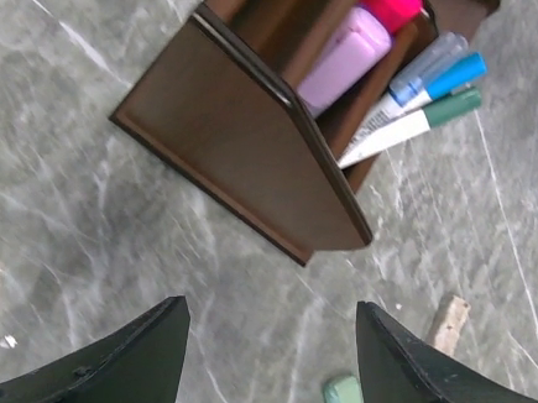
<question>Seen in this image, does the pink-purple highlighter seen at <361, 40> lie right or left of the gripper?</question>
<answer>right</answer>
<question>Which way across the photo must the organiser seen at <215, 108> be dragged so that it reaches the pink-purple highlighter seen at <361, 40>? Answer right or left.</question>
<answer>right</answer>
